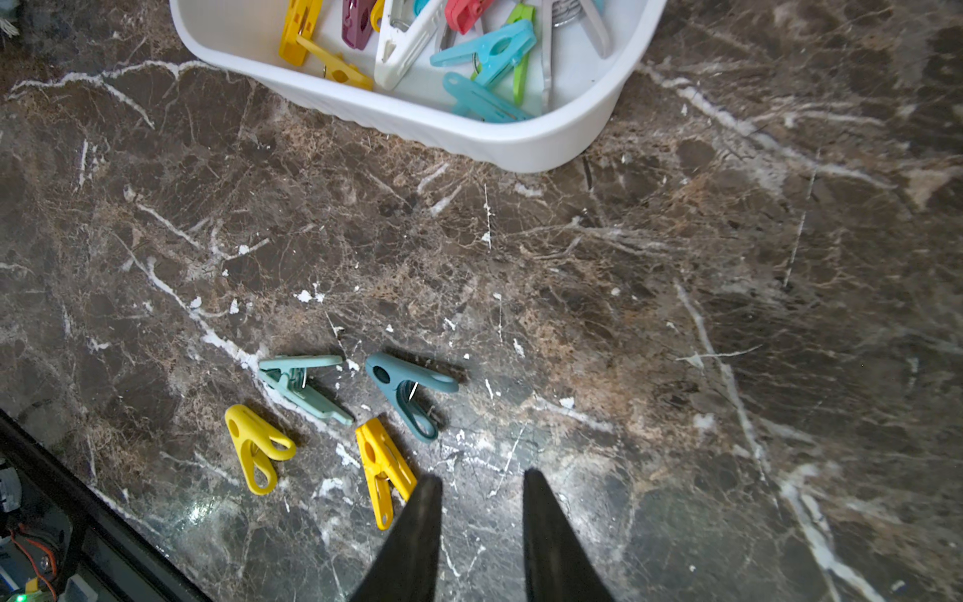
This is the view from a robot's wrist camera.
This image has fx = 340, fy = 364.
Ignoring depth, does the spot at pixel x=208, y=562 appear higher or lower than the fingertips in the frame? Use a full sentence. In the frame, the spot at pixel x=208, y=562 appears lower than the fingertips.
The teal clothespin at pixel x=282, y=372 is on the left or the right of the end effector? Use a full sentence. With respect to the fingers, the teal clothespin at pixel x=282, y=372 is located on the left.
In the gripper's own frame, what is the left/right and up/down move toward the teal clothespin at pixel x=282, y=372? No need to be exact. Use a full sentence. Aligning the claw with the teal clothespin at pixel x=282, y=372 in the gripper's own frame takes 125 millimeters left and 45 millimeters down.
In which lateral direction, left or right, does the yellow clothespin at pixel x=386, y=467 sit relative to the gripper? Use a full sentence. Aligning the TCP with the yellow clothespin at pixel x=386, y=467 requires a shift to the left.
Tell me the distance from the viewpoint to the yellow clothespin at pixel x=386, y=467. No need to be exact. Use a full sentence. The z-distance from the camera to the yellow clothespin at pixel x=386, y=467 is 189 millimeters.
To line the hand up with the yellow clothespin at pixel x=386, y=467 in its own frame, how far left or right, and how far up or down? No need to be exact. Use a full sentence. The in-plane displacement from the gripper axis to the yellow clothespin at pixel x=386, y=467 amounts to 53 millimeters left and 75 millimeters down.
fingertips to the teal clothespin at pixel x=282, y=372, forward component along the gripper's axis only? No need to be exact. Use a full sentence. Projected onto the approach axis, the distance from the fingertips to the teal clothespin at pixel x=282, y=372 comes to 106 millimeters.
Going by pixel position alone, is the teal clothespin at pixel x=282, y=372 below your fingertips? No.
